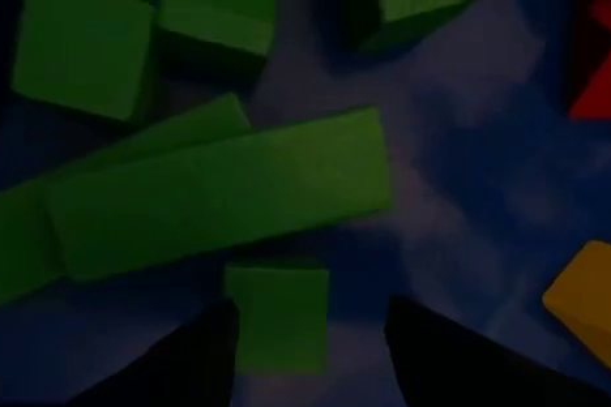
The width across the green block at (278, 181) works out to 1.0 in.
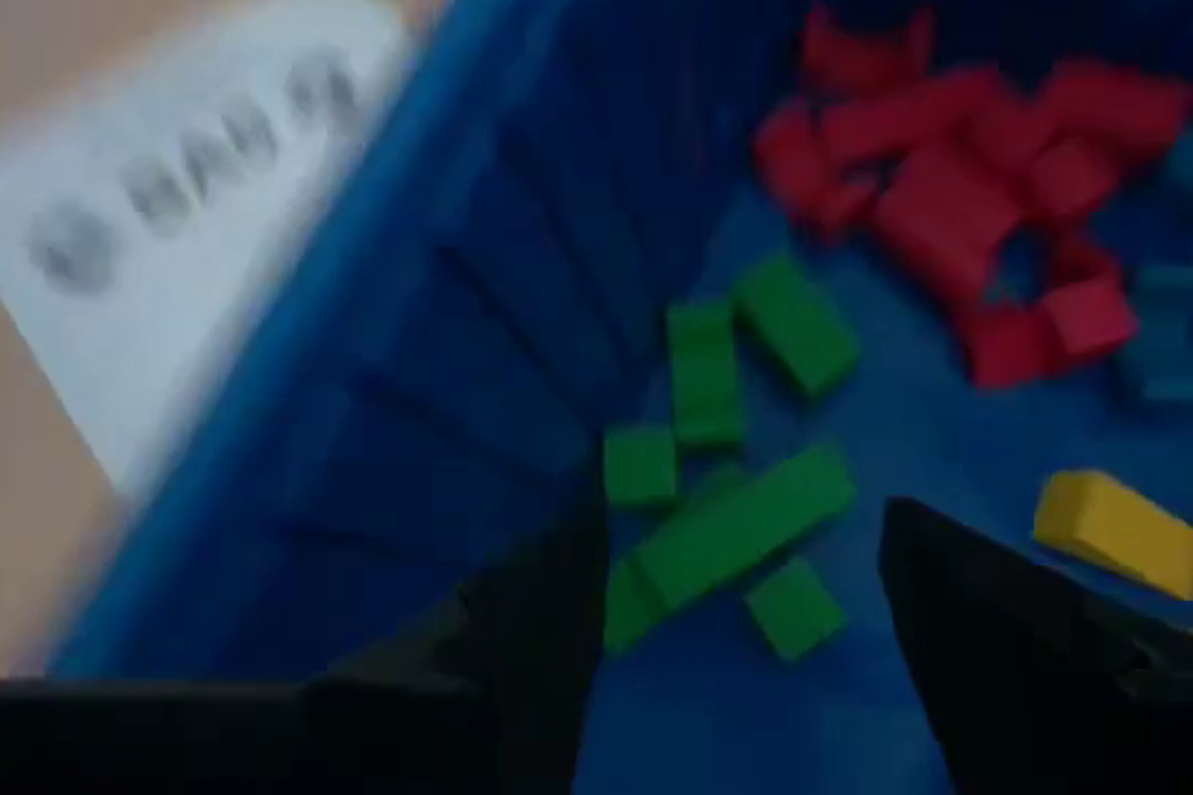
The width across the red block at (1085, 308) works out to 1.3 in.
